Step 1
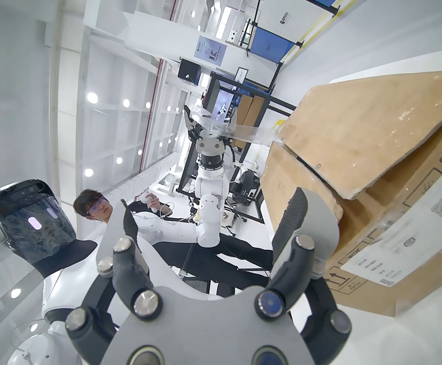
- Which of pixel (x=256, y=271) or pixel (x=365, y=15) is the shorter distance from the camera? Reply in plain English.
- Pixel (x=256, y=271) sits closer.
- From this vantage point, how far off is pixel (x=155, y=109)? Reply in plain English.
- The depth is 476cm.
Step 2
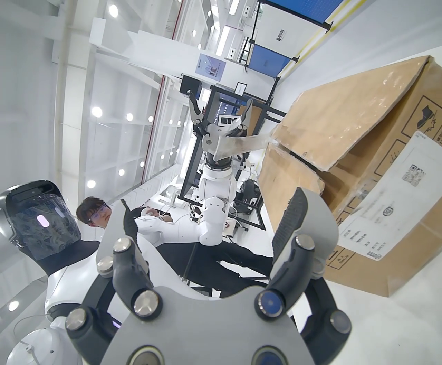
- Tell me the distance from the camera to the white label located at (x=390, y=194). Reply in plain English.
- The depth is 15cm.
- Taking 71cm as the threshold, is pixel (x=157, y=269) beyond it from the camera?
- no
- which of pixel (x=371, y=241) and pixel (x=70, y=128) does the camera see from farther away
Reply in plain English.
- Pixel (x=70, y=128) is farther.
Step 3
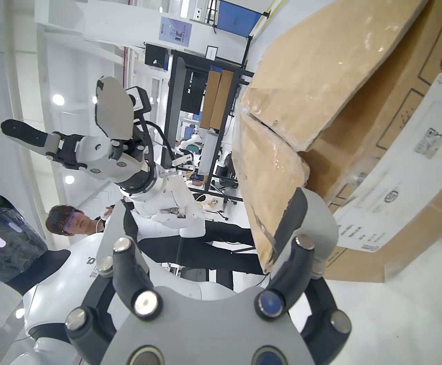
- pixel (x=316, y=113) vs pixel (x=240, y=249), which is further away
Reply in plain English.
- That would be pixel (x=240, y=249).
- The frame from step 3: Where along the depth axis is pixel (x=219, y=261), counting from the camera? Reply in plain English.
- 98cm or so.
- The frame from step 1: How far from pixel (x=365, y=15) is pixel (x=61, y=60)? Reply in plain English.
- About 474cm.
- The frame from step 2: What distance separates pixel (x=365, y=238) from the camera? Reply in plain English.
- 17cm, roughly.
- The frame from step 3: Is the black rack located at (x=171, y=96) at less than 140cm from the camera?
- yes
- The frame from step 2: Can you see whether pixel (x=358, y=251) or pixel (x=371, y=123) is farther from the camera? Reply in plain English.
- Pixel (x=358, y=251) lies farther out.
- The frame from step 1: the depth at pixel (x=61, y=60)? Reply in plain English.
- About 292cm from the camera.
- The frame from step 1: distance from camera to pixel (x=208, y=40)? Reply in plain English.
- Approximately 331cm.
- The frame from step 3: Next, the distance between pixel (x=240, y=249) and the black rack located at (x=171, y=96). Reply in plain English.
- Looks like 97cm.
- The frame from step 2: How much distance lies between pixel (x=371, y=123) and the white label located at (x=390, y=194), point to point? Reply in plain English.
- ~7cm
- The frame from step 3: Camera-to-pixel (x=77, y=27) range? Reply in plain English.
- Looks like 288cm.
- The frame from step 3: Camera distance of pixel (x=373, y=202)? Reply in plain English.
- Roughly 12cm from the viewpoint.
